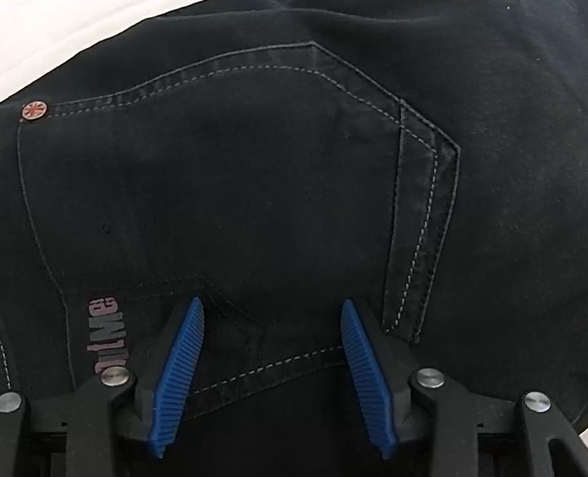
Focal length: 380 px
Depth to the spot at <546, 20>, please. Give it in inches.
5.5 inches
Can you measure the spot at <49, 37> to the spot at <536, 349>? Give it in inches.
11.2 inches
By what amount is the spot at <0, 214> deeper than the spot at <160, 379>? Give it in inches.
1.5 inches
